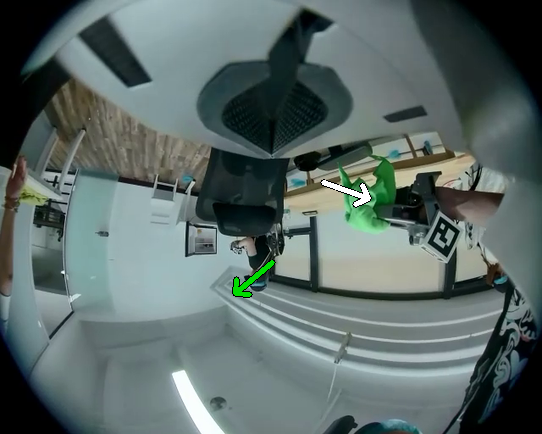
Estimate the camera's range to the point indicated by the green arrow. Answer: 7.3 feet
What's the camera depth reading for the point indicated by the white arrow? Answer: 0.7 feet
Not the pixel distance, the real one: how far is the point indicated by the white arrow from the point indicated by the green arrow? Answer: 8.7 feet
